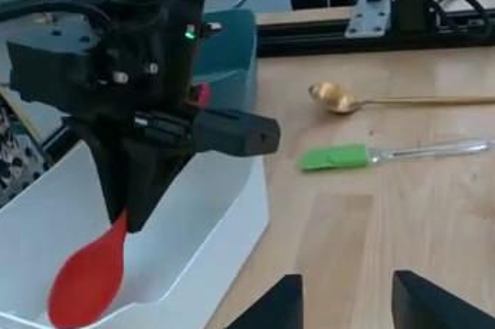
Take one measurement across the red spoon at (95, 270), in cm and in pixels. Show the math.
Real size: about 3.5 cm
Endpoints: (69, 257), (119, 282)
Apparent size = sqrt((119 - 69)^2 + (282 - 257)^2) = 56 px
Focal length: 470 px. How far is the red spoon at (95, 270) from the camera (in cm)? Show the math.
Depth = focal length * real size / apparent size = 470 * 3.5 / 56 = 29.4 cm
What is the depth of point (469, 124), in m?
0.44
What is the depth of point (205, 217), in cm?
38.7
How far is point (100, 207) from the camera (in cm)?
36.9
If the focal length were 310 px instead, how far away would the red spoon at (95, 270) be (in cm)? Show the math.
Depth = focal length * real size / apparent size = 310 * 3.5 / 56 = 19.4 cm
